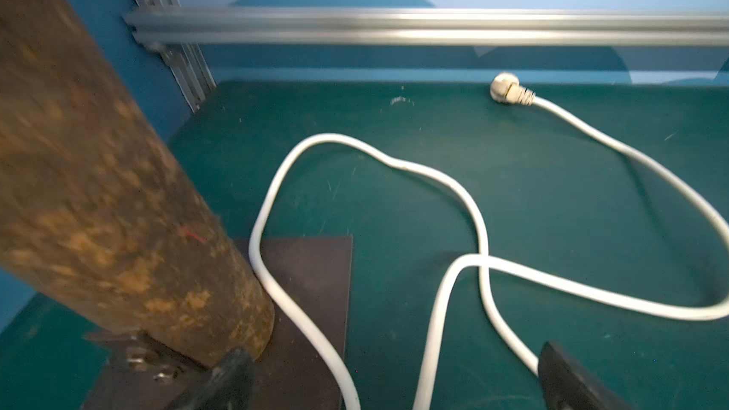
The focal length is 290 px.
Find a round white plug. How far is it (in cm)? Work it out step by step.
Position in the image: (504, 87)
Edges: (490, 86), (528, 89)
Apparent size = √((528 - 490)² + (89 - 86)²) = 38 px
True size ≈ 4.2 cm
Distance = focal length × true size / apparent size = 290 × 4.2 / 38 = 32.1 cm
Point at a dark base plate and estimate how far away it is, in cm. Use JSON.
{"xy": [308, 285], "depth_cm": 19.5}
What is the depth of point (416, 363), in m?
0.166
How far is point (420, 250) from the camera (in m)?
0.215
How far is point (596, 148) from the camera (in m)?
0.294
